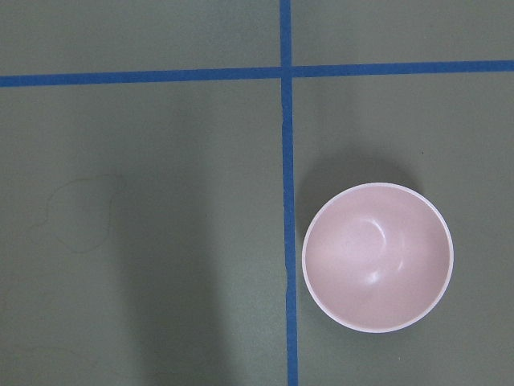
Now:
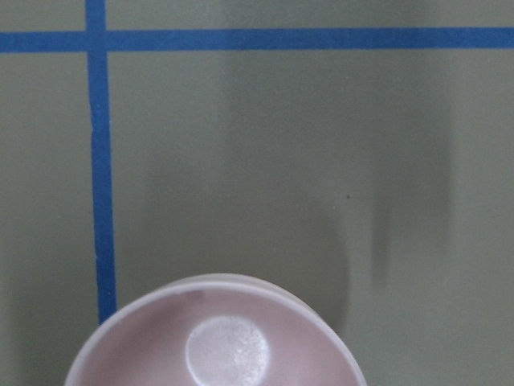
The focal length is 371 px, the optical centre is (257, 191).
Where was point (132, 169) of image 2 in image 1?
[304, 140]
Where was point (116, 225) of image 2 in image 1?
[294, 172]
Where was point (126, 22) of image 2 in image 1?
[302, 62]
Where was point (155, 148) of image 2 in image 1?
[317, 128]
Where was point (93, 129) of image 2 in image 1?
[283, 119]
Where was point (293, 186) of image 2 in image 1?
[392, 147]
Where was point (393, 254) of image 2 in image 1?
[448, 184]
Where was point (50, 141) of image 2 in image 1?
[259, 126]
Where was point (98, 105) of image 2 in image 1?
[286, 106]
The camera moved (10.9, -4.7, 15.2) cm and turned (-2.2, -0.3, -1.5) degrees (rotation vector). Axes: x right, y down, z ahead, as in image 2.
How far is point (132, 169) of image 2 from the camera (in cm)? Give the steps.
Match in image 1: (304, 140)
Lens distortion: small
Without the rotation = (304, 140) rotated by (2.2, 0.3, 1.5) degrees = (308, 127)
Parallax in x = 308 − 132 = 176 px
Pixels from centre = 308 − 257 = 51 px
Depth = (focal length × move right − pixels from centre × move ahead) / parallax = (371 × 10.9 − 51 × 15.2) / 176 = (4043.9 − 775.2) / 176 = 3268.7 / 176 = 18.6 cm
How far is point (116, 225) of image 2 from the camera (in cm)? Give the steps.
Match in image 1: (294, 172)
Lens distortion: small
Without the rotation = (294, 172) rotated by (2.2, 0.3, 1.5) degrees = (297, 159)
Parallax in x = 297 − 116 = 181 px
Pixels from centre = 297 − 257 = 40 px
Depth = (focal length × move right − pixels from centre × move ahead) / parallax = (371 × 10.9 − 40 × 15.2) / 181 = (4043.9 − 608) / 181 = 3435.9 / 181 = 19.0 cm
